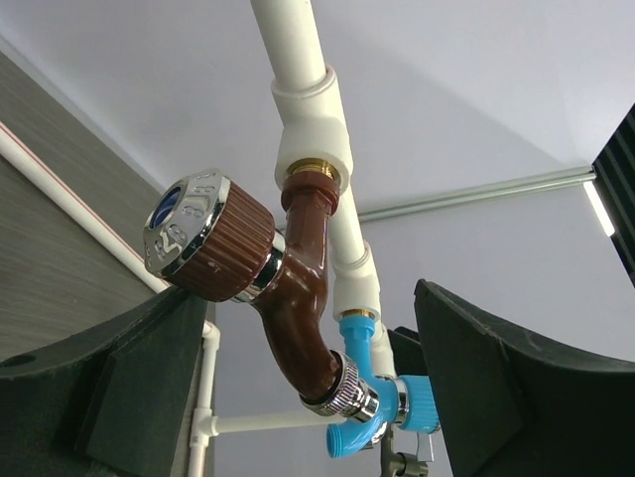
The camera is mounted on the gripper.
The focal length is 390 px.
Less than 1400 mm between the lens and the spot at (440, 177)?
yes
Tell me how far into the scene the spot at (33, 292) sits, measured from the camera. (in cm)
around 45.0 cm
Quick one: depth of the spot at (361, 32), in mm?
around 537 mm
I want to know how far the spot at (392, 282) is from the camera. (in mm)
around 924 mm
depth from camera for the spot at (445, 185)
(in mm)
around 900 mm
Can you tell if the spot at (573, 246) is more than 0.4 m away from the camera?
yes
